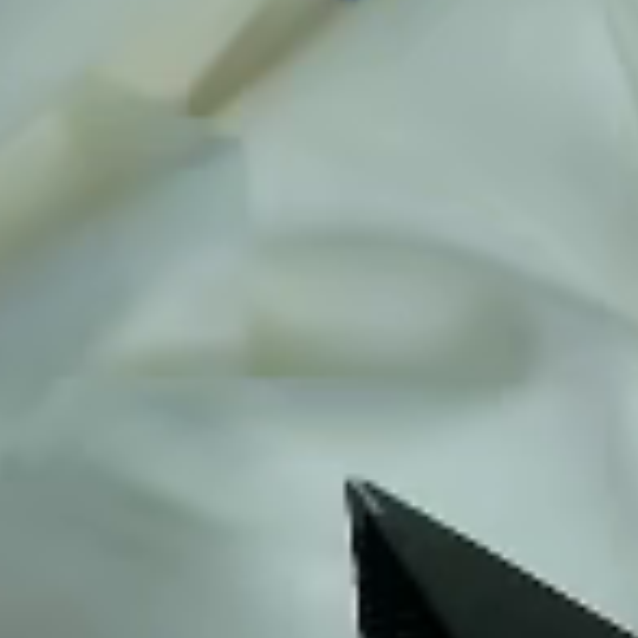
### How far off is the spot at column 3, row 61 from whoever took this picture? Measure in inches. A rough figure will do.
10

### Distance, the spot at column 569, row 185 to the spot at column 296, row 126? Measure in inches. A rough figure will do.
2

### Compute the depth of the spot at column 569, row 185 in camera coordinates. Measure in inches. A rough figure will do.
11

